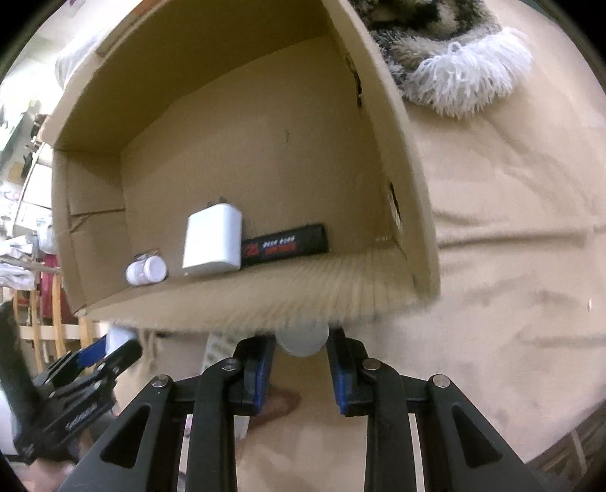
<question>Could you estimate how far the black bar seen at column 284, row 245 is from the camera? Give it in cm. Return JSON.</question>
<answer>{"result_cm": 15.7}</answer>
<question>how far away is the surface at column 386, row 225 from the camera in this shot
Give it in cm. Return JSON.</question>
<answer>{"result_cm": 14.1}</answer>
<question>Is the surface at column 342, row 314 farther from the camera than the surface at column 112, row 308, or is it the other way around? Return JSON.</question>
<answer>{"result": "surface at column 112, row 308"}</answer>
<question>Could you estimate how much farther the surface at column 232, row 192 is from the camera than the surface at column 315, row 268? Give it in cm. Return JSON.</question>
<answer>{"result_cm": 4.4}</answer>
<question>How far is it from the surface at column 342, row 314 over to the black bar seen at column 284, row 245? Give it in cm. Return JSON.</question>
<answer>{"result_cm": 9.7}</answer>
